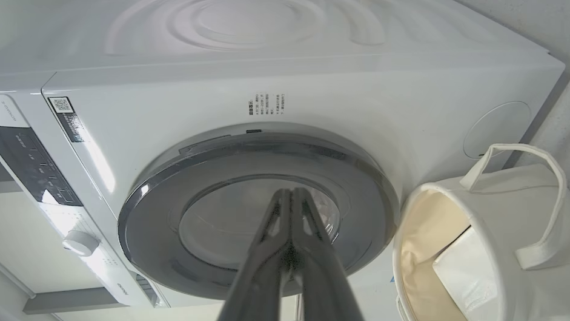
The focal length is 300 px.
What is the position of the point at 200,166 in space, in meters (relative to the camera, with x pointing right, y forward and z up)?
(-0.110, 0.391, -0.008)

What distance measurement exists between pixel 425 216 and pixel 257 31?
44.0cm

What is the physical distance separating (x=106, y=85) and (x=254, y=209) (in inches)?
12.06

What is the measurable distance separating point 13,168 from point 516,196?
712 mm

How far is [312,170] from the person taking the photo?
17.04 inches

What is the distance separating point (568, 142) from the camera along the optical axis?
0.43 meters

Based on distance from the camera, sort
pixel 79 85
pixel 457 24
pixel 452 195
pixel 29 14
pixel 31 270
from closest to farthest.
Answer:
pixel 79 85
pixel 452 195
pixel 457 24
pixel 29 14
pixel 31 270

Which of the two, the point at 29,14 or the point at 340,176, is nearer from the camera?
the point at 340,176

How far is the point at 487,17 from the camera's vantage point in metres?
0.55

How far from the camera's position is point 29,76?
357 mm

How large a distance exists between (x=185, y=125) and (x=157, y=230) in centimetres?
20.3

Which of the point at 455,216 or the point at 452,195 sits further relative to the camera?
the point at 455,216

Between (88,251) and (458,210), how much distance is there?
26.25 inches

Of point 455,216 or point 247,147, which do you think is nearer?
point 247,147

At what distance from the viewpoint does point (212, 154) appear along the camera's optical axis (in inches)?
14.93

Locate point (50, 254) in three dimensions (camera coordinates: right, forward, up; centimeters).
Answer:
(-141.7, 180.9, -56.8)

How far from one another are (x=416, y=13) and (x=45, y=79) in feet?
1.94

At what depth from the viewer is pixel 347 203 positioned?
0.50 metres

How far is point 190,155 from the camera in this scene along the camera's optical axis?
38.0 cm

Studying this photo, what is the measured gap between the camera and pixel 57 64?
0.38m

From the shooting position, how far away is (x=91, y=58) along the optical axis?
387mm

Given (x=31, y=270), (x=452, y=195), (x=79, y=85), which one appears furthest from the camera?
(x=31, y=270)

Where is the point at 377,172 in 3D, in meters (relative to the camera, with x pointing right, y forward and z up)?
(0.133, 0.427, -0.018)
